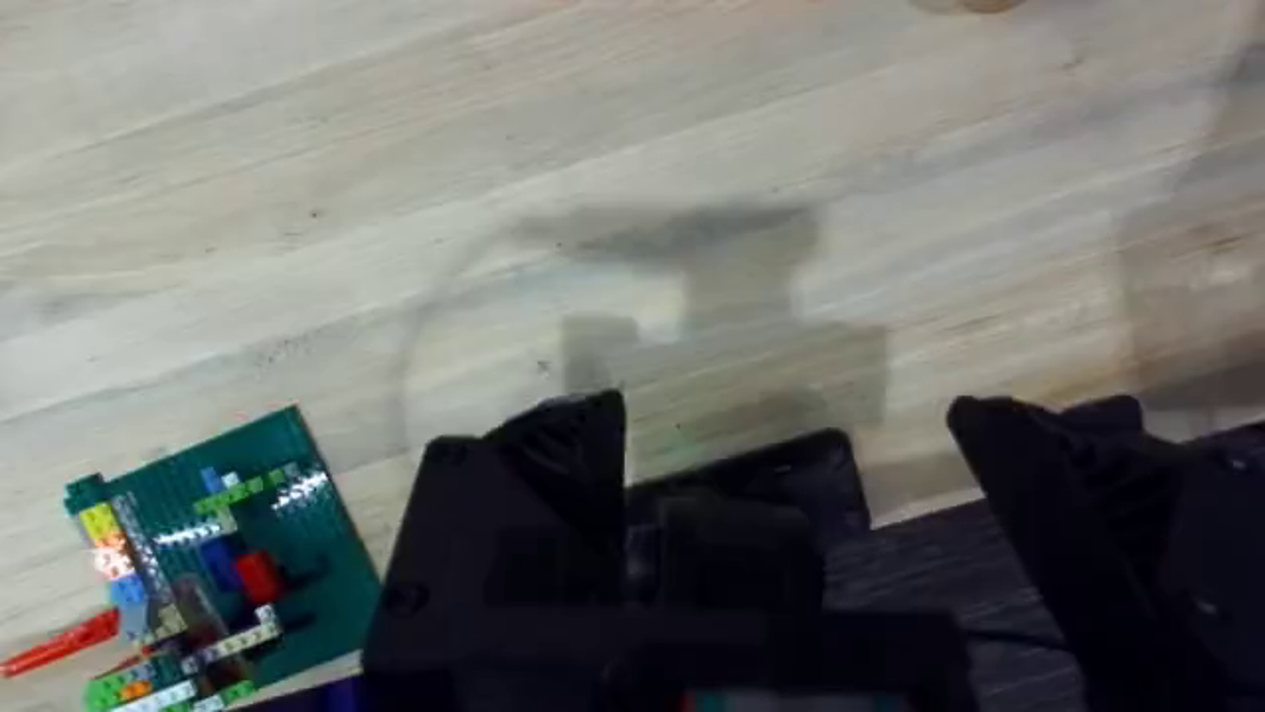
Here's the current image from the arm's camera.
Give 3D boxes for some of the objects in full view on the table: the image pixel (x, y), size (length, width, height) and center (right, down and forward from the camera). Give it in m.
- green lego baseplate: [263, 483]; [0.166, 0.117, 0.070]; [-0.232, 0.124, 0.421] m

